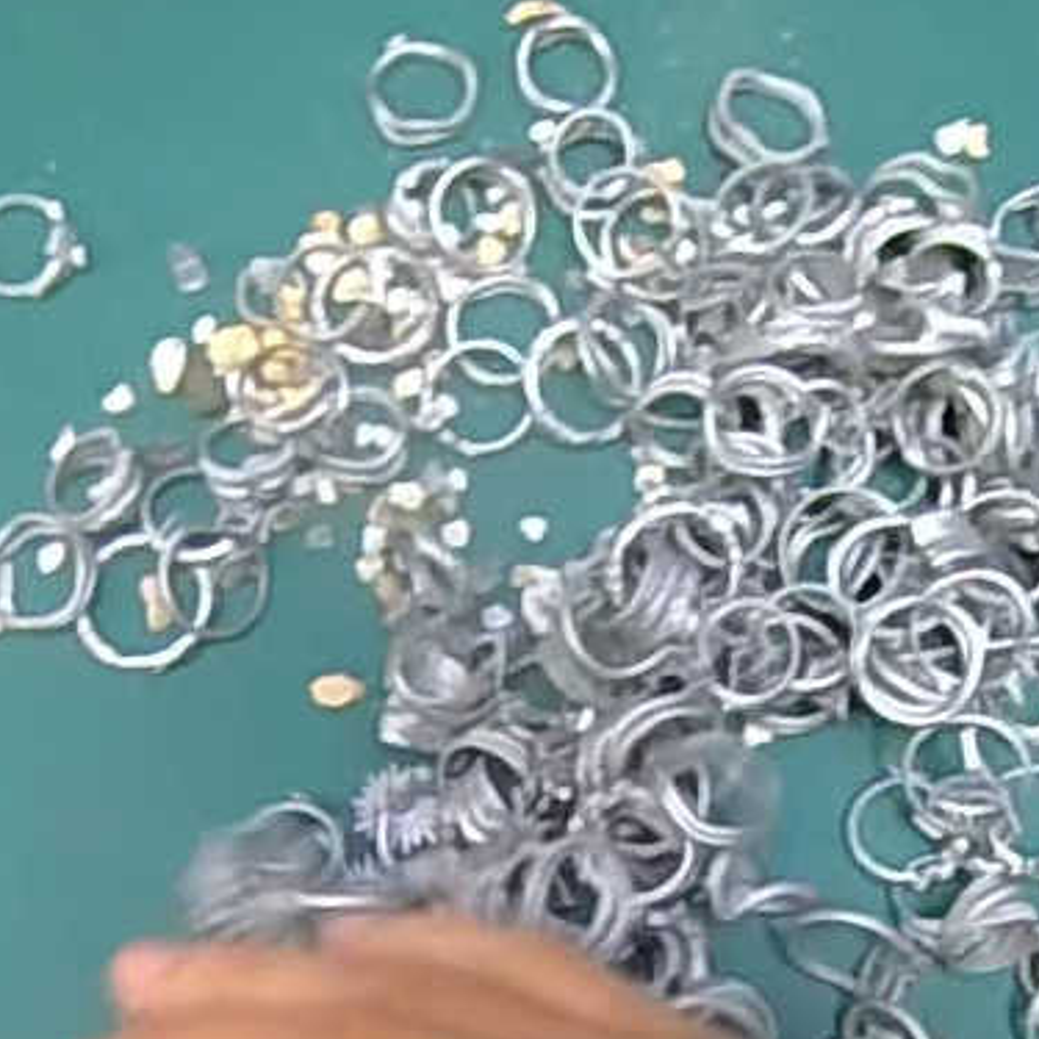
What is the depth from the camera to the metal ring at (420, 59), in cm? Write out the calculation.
Edges: (364, 92), (481, 92)
True size across the view ≈ 2.3 cm
Apparent size = 481 - 364 = 117 px
Focal length ≈ 1670 px
Depth = focal length × true size / apparent size = 1670 × 2.3 / 117 = 32.8 cm
